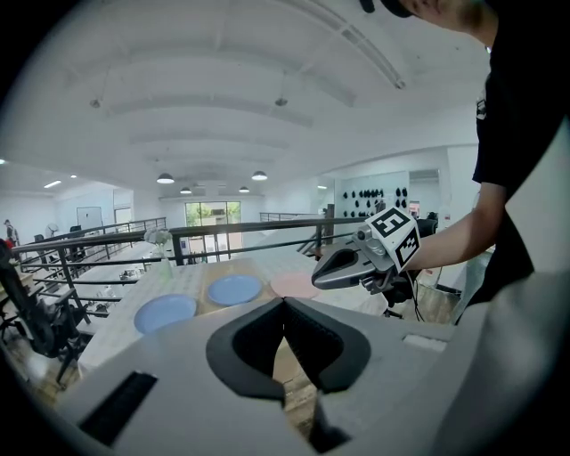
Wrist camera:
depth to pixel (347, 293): 51.5 cm.
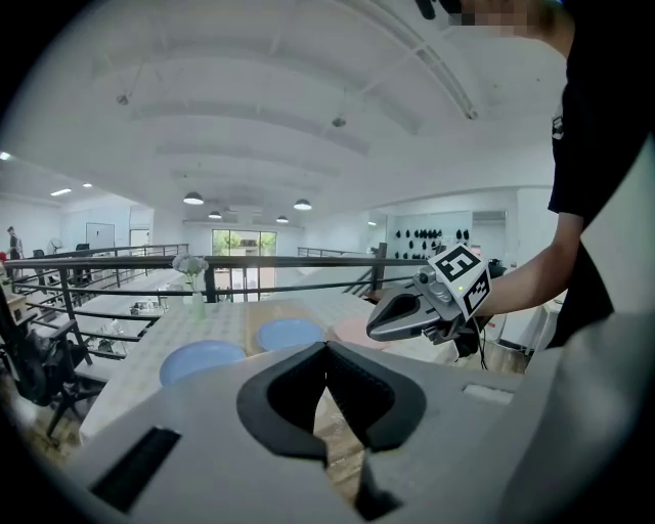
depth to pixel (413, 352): 45.0 cm.
